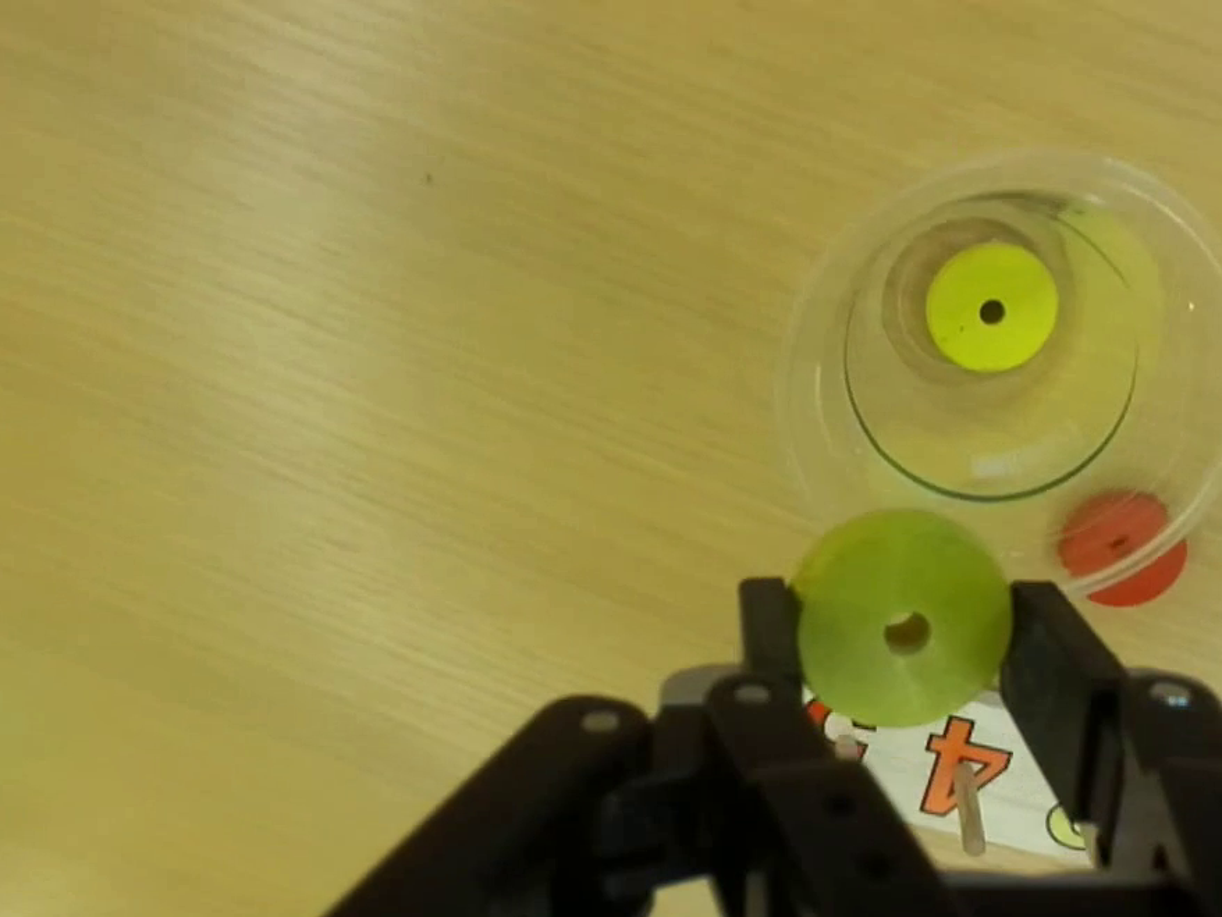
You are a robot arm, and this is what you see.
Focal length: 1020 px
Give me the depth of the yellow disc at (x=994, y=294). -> 29.7 cm
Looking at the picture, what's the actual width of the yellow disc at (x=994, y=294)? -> 3.7 cm
